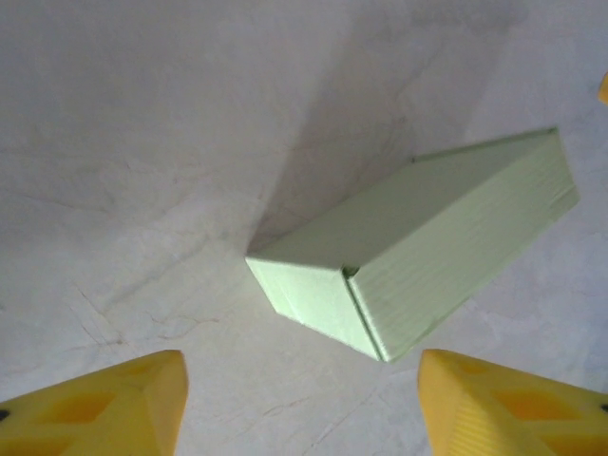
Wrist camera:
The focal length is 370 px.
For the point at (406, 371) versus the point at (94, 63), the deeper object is the point at (406, 371).
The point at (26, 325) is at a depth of 0.17 metres.
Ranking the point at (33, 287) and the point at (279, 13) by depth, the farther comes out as the point at (279, 13).
